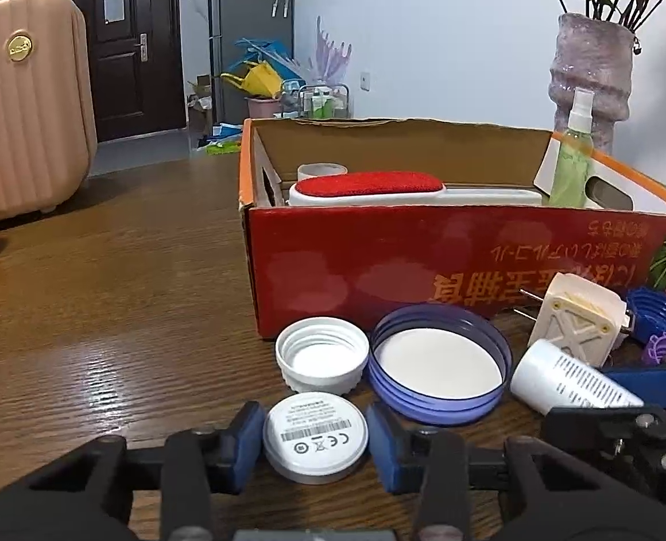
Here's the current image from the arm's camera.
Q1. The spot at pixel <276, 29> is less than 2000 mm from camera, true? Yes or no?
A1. no

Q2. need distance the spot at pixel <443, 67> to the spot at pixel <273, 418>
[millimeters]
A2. 1354

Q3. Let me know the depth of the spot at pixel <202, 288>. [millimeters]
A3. 252

